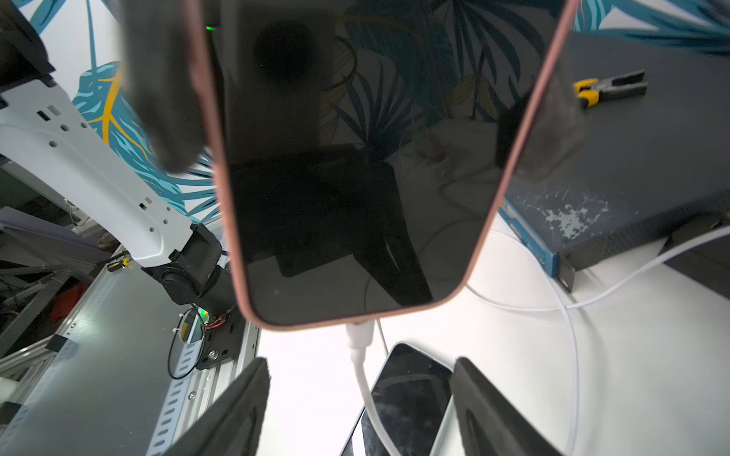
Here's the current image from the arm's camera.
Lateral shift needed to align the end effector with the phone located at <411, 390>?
5.1 centimetres right
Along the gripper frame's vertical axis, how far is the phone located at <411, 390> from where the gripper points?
16.0 centimetres down
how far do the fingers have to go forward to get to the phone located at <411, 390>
~9.5 centimetres
